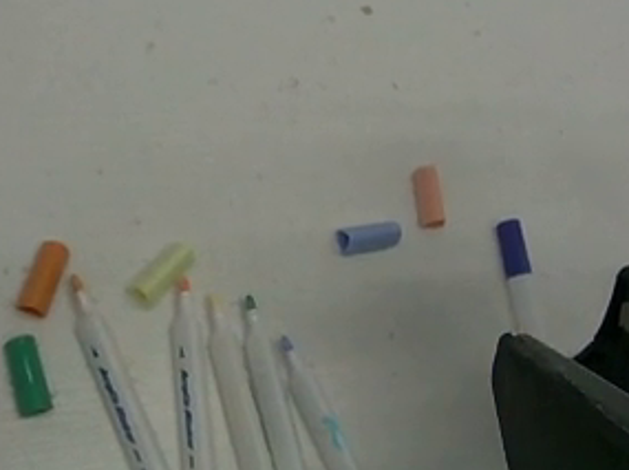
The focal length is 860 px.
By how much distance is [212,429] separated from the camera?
0.364 meters

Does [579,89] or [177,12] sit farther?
[579,89]

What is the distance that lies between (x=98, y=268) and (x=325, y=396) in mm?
115

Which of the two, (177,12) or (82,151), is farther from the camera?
(177,12)

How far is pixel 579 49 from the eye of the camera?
530 mm

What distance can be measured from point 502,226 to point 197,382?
0.189 m

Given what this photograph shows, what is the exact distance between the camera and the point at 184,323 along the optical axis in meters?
0.368

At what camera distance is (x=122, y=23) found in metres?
0.410

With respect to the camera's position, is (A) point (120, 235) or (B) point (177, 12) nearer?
(A) point (120, 235)

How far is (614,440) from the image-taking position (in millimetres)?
99

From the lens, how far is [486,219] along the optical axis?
458 millimetres

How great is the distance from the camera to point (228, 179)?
0.405 m

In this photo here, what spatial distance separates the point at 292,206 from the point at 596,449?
316mm

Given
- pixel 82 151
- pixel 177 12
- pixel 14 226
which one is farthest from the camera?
pixel 177 12

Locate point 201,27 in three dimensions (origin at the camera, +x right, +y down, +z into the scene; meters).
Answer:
(-0.057, -0.104, 0.427)

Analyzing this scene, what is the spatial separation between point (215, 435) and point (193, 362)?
0.105ft

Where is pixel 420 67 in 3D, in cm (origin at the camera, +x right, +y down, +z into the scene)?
(5.8, -9.3, 47.4)

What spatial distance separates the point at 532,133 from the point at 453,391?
0.164 metres

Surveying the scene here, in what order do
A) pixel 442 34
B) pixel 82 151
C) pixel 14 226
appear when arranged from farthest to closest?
pixel 442 34
pixel 82 151
pixel 14 226

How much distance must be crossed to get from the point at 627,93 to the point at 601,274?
0.424 ft

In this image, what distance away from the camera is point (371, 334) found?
1.340 ft

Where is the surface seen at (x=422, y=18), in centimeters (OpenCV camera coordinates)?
(6.1, -12.3, 48.7)

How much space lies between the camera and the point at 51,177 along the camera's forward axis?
14.65 inches
